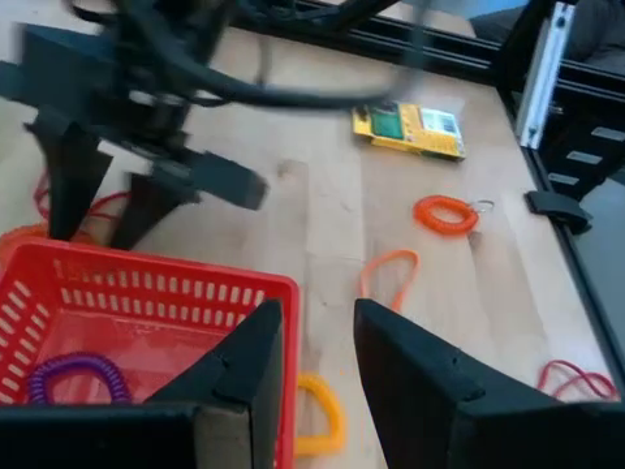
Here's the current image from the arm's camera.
To help someone find the orange coil at column 452, row 228, should I tell them to look left of the purple coil at column 73, row 362 in the image?
A. no B. yes
A
If the image were flipped left-to-right, on which side of the orange coil at column 452, row 228 would the purple coil at column 73, row 362 be, right or left?
A. right B. left
A
